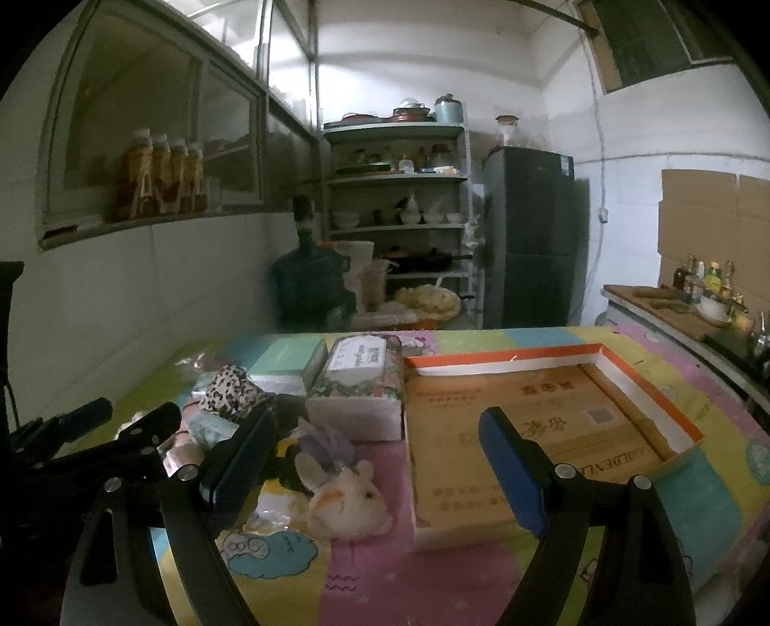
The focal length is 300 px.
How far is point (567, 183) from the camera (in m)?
1.533
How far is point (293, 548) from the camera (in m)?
0.164
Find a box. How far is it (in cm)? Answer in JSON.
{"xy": [356, 396], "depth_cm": 25.0}
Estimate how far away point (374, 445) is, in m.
0.265
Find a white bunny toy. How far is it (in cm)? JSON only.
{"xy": [346, 507], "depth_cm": 16.5}
